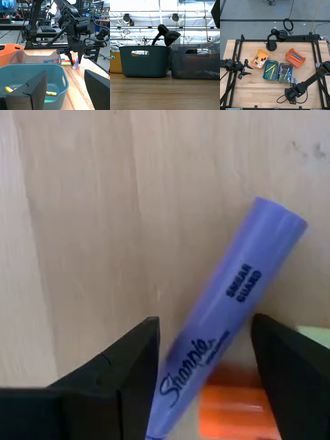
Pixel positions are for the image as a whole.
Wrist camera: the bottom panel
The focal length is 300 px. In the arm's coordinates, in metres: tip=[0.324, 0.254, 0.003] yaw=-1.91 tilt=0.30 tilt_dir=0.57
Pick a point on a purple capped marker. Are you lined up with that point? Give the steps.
Purple capped marker: pixel (225, 325)
Where the gripper would land: (204, 326)
Error right in the picture ≈ 0.009 m
Error up in the picture ≈ 0.005 m
Picture right, in the arm's axes = (cos(yaw), sin(yaw)) = (cos(-1.91), sin(-1.91)) = (-0.333, -0.943)
Picture up, in the arm's axes = (-sin(yaw), cos(yaw)) = (0.943, -0.333)
Move = error right × picture right + error up × picture up = 0.009 × (-0.333, -0.943) + 0.005 × (0.943, -0.333) = (0.002, -0.010) m
New position = tip + move = (0.324, 0.254) + (0.002, -0.010) = (0.326, 0.244) m
Length of the move = √(0.002² + (-0.010)²) = 0.010 m
Lined up (within 0.02 m)? 0.010 < 0.02, so yes
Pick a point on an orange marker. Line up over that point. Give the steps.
Orange marker: pixel (234, 405)
Where the gripper would land: (204, 326)
Error right in the picture ≈ 0.012 m
Error up in the picture ≈ -0.025 m
Picture right, in the arm's axes = (cos(yaw), sin(yaw)) = (cos(-1.91), sin(-1.91)) = (-0.333, -0.943)
Picture up, in the arm's axes = (-sin(yaw), cos(yaw)) = (0.943, -0.333)
Move = error right × picture right + error up × picture up = 0.012 × (-0.333, -0.943) + (-0.025) × (0.943, -0.333) = (-0.028, -0.003) m
New position = tip + move = (0.324, 0.254) + (-0.028, -0.003) = (0.296, 0.251) m
Length of the move = √((-0.028)² + (-0.003)²) = 0.028 m
Lined up to begin with (within 0.02 m)? 0.028 ≥ 0.02, so no
